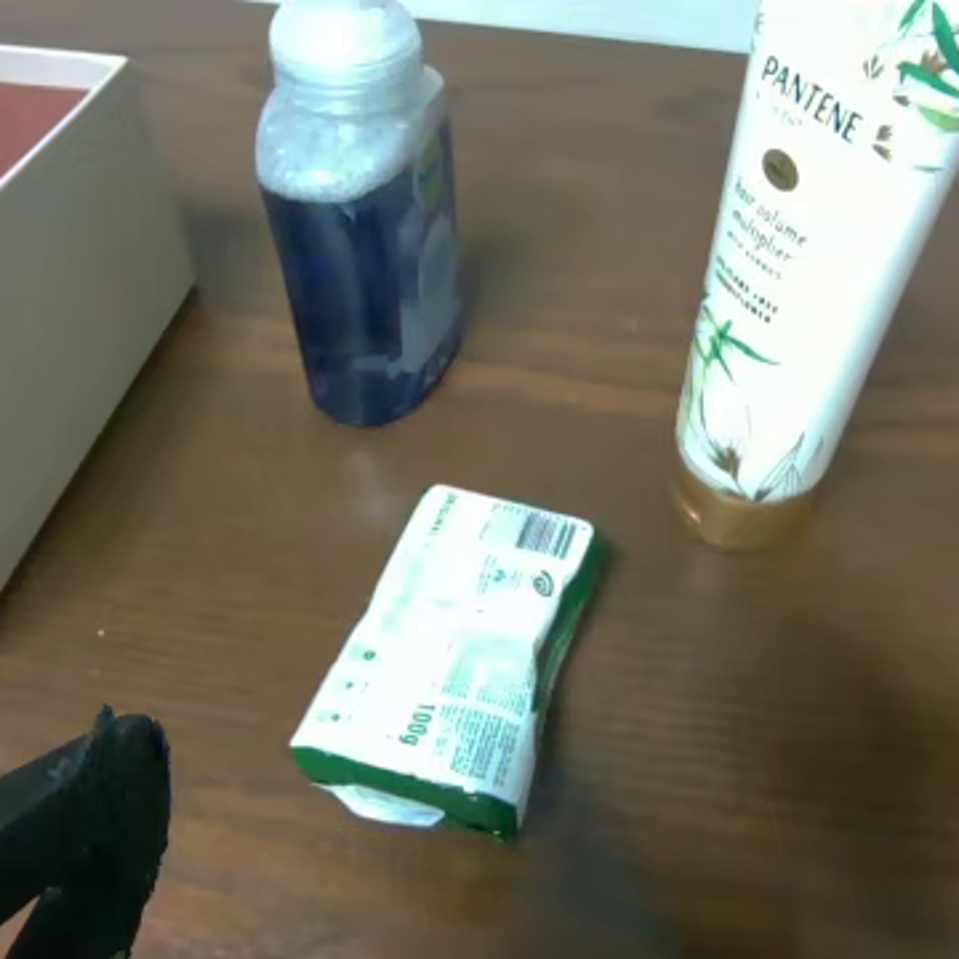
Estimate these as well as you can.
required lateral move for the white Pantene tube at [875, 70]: right
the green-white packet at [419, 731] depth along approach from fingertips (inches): 3.3
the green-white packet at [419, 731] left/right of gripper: left
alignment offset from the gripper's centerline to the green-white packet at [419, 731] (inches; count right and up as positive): (-1.5, -2.5)
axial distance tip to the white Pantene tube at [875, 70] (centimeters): 11.1
